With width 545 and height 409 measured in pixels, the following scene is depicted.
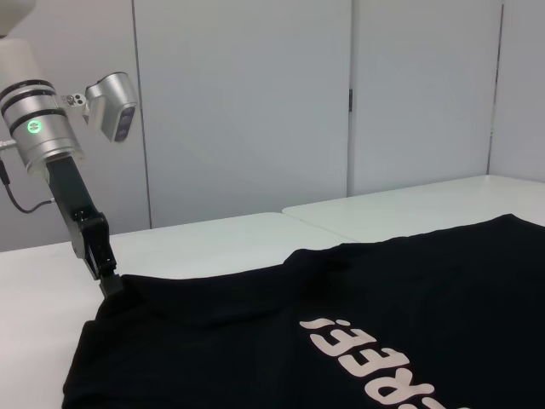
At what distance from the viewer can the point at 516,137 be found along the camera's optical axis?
45.75 inches

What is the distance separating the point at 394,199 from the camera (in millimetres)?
1025

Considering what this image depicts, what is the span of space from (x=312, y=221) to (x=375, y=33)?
406 millimetres

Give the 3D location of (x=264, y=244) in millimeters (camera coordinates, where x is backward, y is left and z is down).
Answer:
(-748, 19, 56)

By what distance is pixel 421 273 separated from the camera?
609 mm

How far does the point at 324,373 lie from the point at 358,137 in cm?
71.5

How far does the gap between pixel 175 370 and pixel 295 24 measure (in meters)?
0.704

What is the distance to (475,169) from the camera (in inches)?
47.87

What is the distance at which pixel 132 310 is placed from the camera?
0.502m

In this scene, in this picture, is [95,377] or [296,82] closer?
[95,377]

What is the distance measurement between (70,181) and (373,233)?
1.526 ft

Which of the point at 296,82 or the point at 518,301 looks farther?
the point at 296,82

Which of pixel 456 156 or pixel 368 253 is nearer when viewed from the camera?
pixel 368 253

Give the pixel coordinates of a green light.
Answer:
[38,128]

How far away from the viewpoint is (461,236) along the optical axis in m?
0.752

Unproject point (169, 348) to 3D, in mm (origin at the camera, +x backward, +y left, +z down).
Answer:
(-438, 91, 121)

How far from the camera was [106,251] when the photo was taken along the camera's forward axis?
19.56 inches

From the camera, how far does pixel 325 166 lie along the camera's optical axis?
40.69 inches
